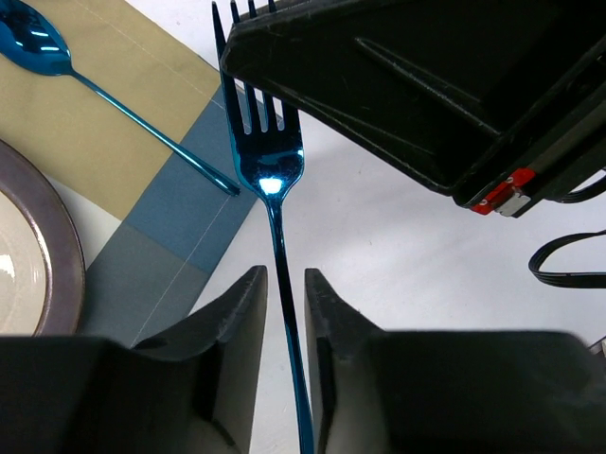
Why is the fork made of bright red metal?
It isn't red; it's shiny blue.
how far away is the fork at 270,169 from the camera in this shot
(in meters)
Roughly 0.141 m.
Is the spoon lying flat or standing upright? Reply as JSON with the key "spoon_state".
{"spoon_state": "lying flat"}
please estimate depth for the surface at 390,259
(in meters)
Somewhere near 0.365 m.
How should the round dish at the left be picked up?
By its rim, keeping it level.
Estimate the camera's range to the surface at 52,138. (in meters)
About 0.268 m.
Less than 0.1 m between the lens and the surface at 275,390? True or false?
false
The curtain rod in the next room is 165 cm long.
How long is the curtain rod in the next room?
The curtain rod is 165 cm long.
